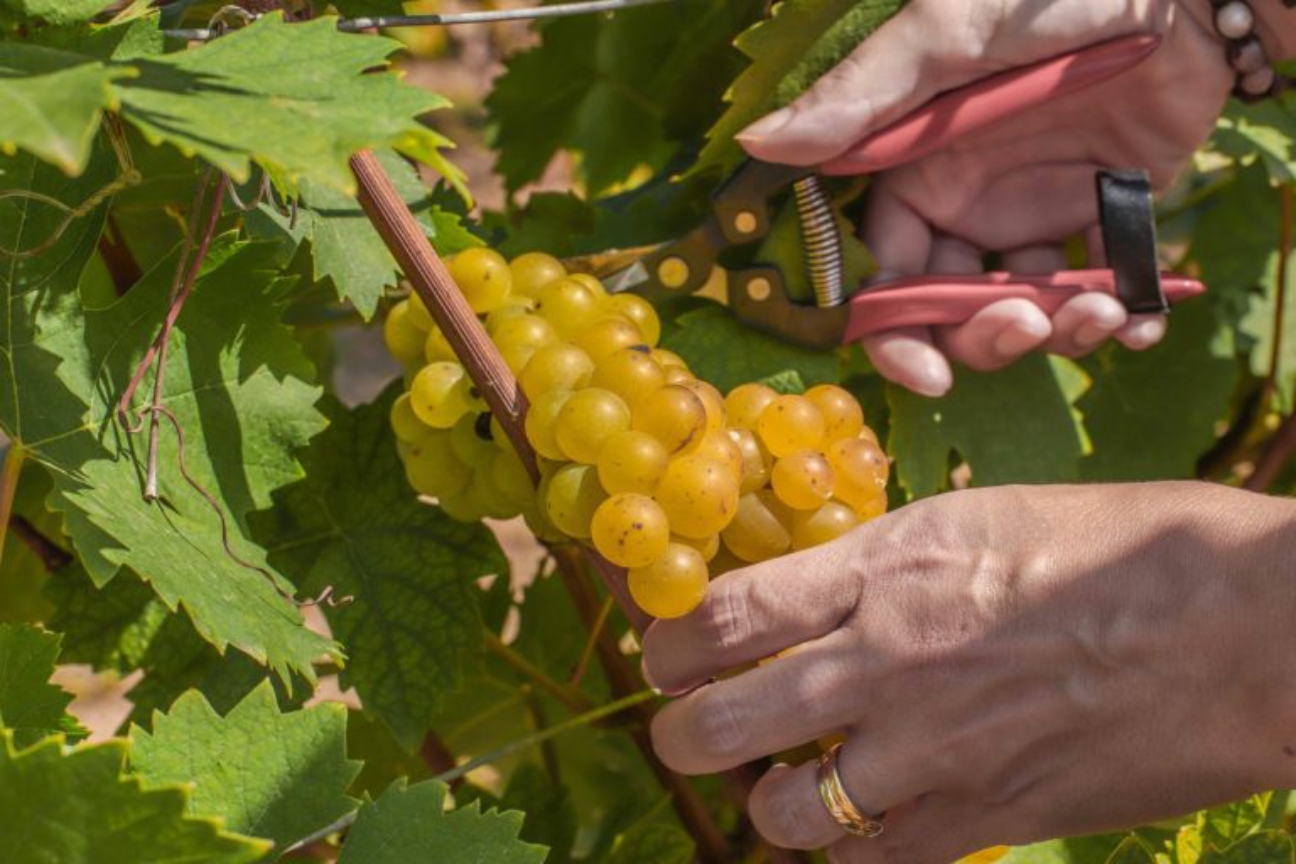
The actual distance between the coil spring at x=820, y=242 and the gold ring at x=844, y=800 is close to 0.153 metres.
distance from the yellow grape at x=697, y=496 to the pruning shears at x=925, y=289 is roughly 0.140 metres
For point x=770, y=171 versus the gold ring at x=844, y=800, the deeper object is point x=770, y=171.
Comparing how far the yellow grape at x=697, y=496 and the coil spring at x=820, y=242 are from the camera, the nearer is the yellow grape.
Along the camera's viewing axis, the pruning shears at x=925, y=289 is 0.589 metres out.
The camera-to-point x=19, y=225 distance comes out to 0.490 metres.
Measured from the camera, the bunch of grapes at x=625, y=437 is 0.473 metres away.
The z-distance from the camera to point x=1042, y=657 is 0.488 metres.
